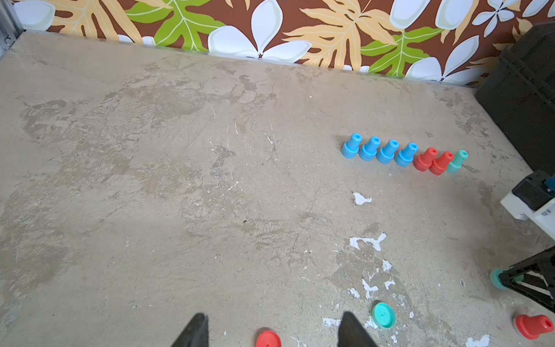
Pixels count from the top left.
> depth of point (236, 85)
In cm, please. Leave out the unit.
50.2
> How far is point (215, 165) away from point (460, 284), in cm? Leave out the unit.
37.6
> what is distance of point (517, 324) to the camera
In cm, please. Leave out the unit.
33.4
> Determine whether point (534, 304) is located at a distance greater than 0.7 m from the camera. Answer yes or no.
No.
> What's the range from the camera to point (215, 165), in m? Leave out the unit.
0.386
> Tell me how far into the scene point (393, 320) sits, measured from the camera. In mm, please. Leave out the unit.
308
